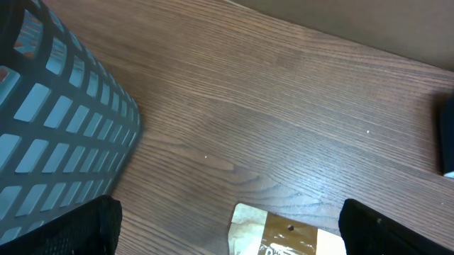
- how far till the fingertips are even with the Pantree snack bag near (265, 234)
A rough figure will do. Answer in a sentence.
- The axial distance from the jaws to the Pantree snack bag near (265, 234) is 13 cm.
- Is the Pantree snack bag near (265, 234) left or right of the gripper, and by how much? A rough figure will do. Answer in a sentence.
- Compared with the fingertips, the Pantree snack bag near (265, 234) sits off to the side by 5 cm right.
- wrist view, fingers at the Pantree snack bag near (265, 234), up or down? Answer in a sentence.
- As shown by the wrist cam, the gripper reaches the Pantree snack bag near (265, 234) in aim by moving down.
